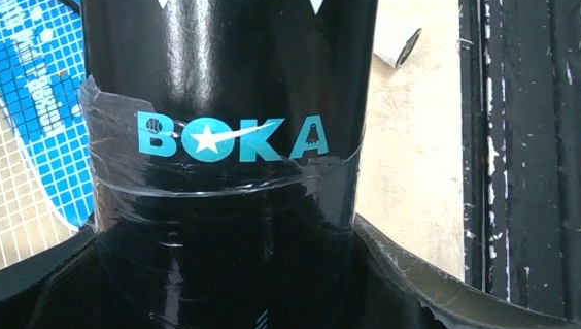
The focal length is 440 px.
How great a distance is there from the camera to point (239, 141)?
0.076 m

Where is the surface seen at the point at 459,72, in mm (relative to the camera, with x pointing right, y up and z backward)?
(115, 63, -307)

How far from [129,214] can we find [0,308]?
25 mm

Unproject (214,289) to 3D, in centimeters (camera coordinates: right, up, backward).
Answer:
(-1.5, -2.4, -8.5)

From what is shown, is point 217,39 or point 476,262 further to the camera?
point 476,262

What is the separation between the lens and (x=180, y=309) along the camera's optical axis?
8.7 cm

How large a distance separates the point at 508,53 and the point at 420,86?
0.061 m

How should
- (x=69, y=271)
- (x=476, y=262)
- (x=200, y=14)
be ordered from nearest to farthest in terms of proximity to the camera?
(x=200, y=14)
(x=69, y=271)
(x=476, y=262)

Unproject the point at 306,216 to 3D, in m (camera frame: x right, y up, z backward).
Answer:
(0.003, -0.010, -0.087)

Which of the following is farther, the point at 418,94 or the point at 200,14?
the point at 418,94

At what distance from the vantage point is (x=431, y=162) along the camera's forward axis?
0.978 ft

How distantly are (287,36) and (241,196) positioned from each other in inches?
1.14

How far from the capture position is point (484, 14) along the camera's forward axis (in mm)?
310

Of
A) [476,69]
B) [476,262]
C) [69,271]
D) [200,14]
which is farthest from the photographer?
[476,69]

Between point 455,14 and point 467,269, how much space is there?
174 millimetres

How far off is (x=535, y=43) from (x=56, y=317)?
0.325m

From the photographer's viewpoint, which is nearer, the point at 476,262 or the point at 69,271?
the point at 69,271

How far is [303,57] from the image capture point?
74 mm

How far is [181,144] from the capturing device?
7.5 centimetres

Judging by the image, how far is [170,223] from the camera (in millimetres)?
80

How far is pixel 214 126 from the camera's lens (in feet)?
0.243

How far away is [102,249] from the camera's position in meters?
0.093
